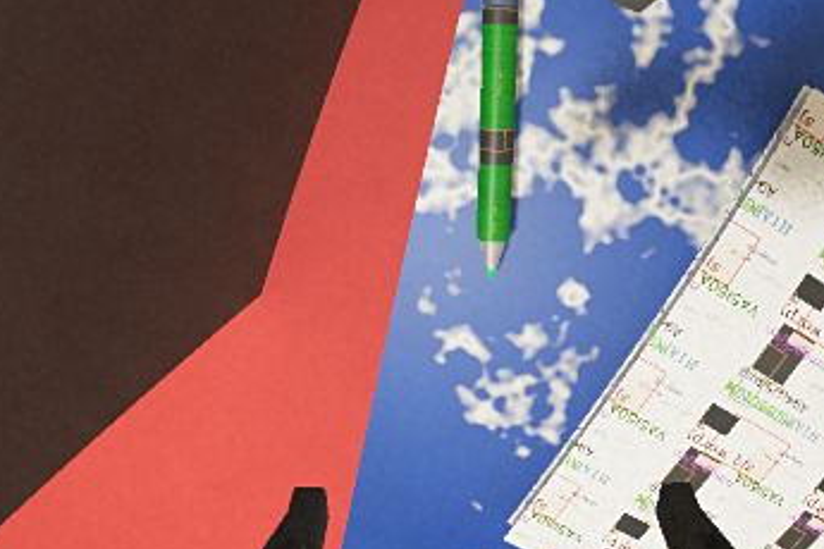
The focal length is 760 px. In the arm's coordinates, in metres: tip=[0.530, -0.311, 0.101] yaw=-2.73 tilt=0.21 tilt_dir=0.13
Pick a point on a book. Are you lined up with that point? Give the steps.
Book: at (803, 375)
Where the gripper would land: (552, 260)
Gap right in the image ≈ 0.109 m
Gap up in the image ≈ -0.038 m
Image right, in the arm's axes = (cos(yaw), sin(yaw)) = (cos(-2.73), sin(-2.73)) = (-0.916, -0.400)
Image up, in the arm's axes = (-sin(yaw), cos(yaw)) = (0.400, -0.916)
Move = gap right × image right + gap up × image up = 0.109 × (-0.916, -0.400) + (-0.038) × (0.400, -0.916) = (-0.115, -0.009) m
New position = tip + move = (0.530, -0.311) + (-0.115, -0.009) = (0.415, -0.320) m
Length of the move = √((-0.115)² + (-0.009)²) = 0.115 m
Lined up (within 0.02 m)? 0.115 ≥ 0.02, so no
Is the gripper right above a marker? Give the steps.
Marker: at (497, 115)
Where the gripper would land: (552, 260)
Gap right in the image ≈ -0.022 m
Gap up in the image ≈ 0.060 m
Image right, in the arm's axes = (cos(yaw), sin(yaw)) = (cos(-2.73), sin(-2.73)) = (-0.916, -0.400)
Image up, in the arm's axes = (-sin(yaw), cos(yaw)) = (0.400, -0.916)
Move = gap right × image right + gap up × image up = -0.022 × (-0.916, -0.400) + 0.060 × (0.400, -0.916) = (0.044, -0.046) m
New position = tip + move = (0.530, -0.311) + (0.044, -0.046) = (0.574, -0.357) m
Length of the move = √(0.044² + (-0.046)²) = 0.064 m
Lined up (within 0.02 m)? 0.064 ≥ 0.02, so no
